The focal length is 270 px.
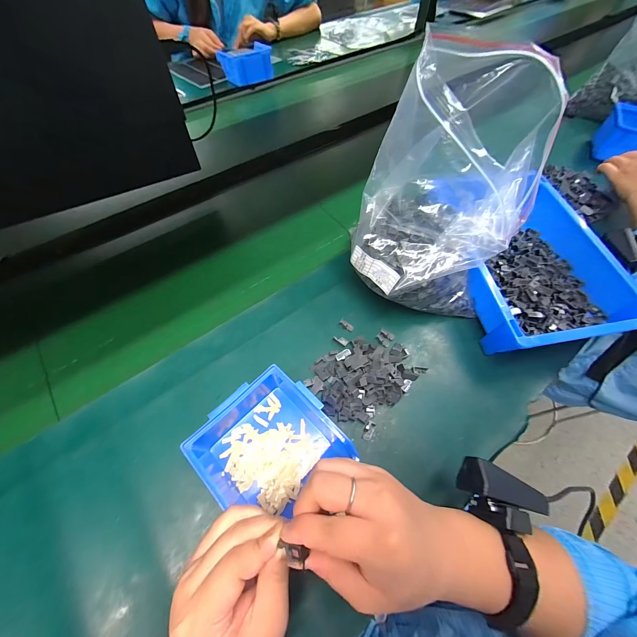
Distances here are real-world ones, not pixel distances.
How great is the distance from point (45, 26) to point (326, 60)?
0.80 m

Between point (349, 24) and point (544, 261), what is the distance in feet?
3.89

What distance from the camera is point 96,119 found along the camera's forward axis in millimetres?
445

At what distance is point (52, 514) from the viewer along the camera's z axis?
29.2 cm

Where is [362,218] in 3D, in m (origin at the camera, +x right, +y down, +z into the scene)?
(0.061, -0.137, 0.376)

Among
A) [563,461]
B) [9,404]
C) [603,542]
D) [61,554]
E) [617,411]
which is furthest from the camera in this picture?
[563,461]

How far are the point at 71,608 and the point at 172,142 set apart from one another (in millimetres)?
644

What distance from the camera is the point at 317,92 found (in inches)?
32.78

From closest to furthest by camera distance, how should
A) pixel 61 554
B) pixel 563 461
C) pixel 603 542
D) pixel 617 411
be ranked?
pixel 61 554 < pixel 617 411 < pixel 603 542 < pixel 563 461

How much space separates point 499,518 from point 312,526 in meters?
0.16

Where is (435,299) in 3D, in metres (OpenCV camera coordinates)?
(0.159, -0.026, 0.373)

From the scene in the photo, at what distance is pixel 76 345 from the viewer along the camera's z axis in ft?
1.29

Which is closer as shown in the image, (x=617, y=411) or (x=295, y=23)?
(x=617, y=411)

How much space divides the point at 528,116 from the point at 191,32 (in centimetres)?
120.3

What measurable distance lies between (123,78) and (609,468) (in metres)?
1.74

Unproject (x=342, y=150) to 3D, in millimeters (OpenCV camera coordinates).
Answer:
(55, -377, 612)

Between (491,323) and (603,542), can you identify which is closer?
(491,323)

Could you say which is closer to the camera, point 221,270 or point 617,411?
point 221,270

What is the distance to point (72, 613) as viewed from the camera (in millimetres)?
259

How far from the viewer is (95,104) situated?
434 millimetres

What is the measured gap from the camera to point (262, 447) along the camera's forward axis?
1.046 ft

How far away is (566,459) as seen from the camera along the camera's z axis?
1.01m

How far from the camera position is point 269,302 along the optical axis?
423mm
